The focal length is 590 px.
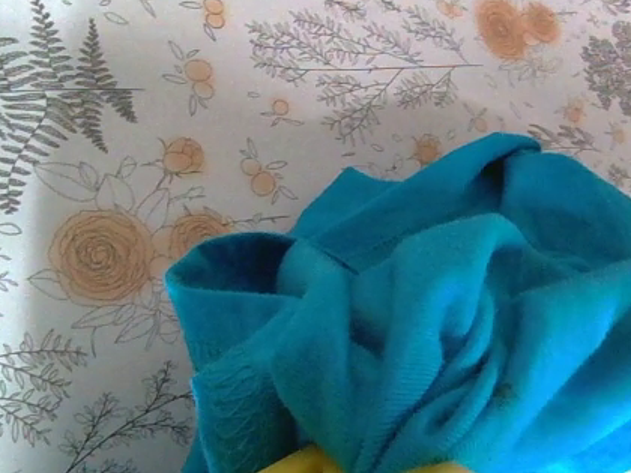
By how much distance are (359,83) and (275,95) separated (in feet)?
0.172

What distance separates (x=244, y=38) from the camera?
29.8 cm

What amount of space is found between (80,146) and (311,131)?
0.110m

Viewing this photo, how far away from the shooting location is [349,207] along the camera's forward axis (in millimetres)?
290

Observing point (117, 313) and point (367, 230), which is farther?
point (367, 230)

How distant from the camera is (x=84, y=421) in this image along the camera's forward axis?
0.230 meters

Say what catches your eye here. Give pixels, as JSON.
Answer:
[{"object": "t-shirt", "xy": [469, 302]}]

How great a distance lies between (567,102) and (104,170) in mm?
308

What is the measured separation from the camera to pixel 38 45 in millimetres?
254

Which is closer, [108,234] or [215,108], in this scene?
[108,234]

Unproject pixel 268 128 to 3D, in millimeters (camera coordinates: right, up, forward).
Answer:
(-23, 53, 293)

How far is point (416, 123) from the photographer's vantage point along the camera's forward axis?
0.335m

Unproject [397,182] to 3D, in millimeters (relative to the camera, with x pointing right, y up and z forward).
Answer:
(41, 27, 293)

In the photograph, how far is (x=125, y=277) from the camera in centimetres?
24.8

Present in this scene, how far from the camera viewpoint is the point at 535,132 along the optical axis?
37.7 centimetres

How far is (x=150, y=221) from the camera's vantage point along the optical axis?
0.258m

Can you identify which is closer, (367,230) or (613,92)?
(367,230)
